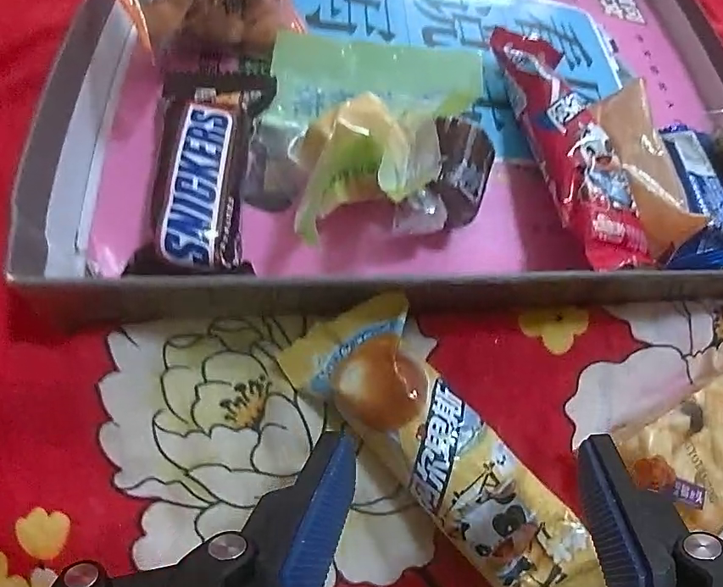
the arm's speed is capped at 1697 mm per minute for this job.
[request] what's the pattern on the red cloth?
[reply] big flowers
[request] From where this photo was taken, how far away is the long yellow snack packet at (473, 475)?
[reply] 5.0 inches
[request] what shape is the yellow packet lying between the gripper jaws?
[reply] it's long and narrow, like a flat stick.
[request] how far between the spot at (69, 184) and the shallow grey tray at (397, 293)
[reply] 4.5 inches
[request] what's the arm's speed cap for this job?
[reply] the arm's speed is capped at 1697 mm per minute.
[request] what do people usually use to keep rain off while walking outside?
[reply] an umbrella
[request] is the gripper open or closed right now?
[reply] open
